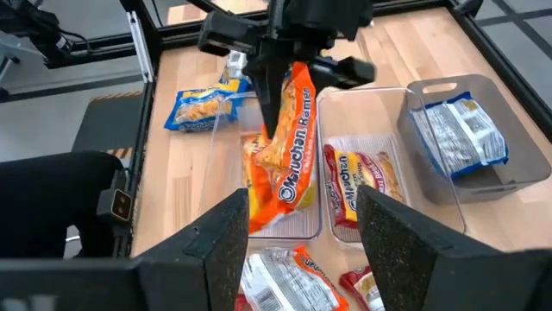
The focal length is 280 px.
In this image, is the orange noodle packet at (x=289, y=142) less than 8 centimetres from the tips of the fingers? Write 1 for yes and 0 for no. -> 0
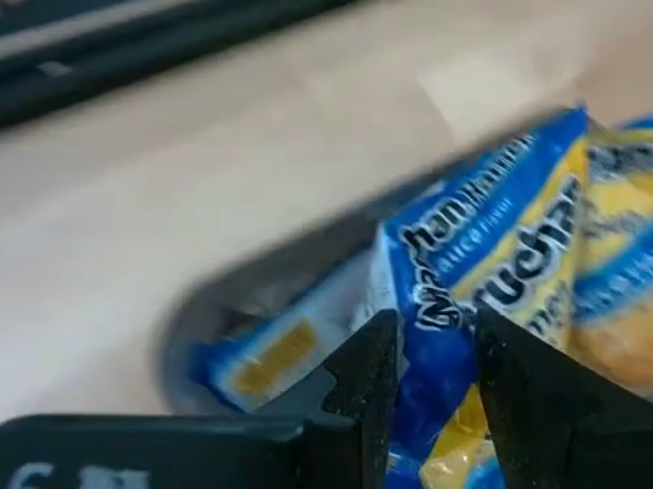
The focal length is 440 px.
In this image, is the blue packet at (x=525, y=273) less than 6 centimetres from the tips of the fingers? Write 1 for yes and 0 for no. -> 1
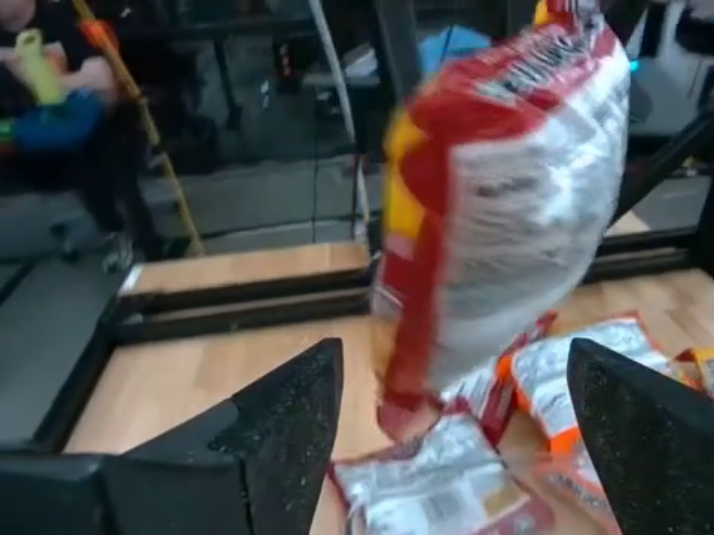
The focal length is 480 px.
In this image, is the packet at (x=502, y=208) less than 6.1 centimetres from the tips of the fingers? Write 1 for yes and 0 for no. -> 1
